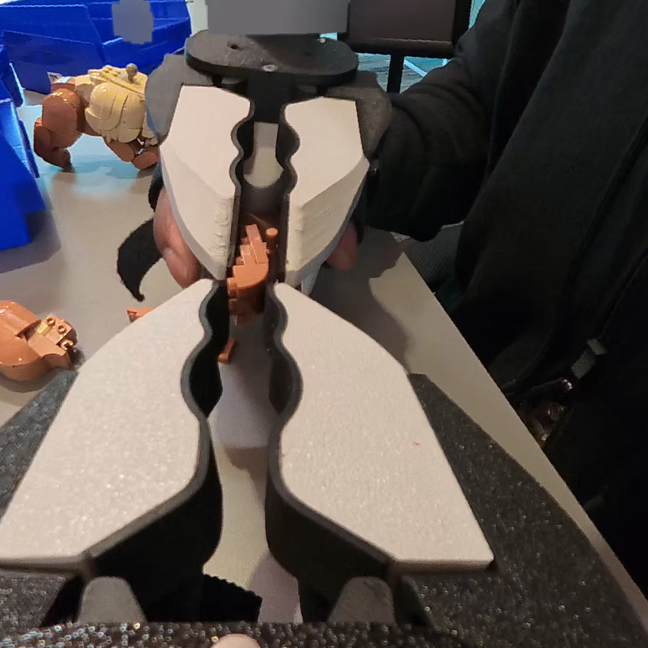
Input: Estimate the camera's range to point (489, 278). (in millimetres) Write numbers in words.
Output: three hundred fifteen millimetres
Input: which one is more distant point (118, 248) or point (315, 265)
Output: point (118, 248)
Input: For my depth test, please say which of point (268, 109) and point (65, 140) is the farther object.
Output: point (65, 140)
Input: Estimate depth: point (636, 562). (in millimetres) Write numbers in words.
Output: two hundred twenty-three millimetres
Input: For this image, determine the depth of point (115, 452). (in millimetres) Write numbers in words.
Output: seventy-two millimetres
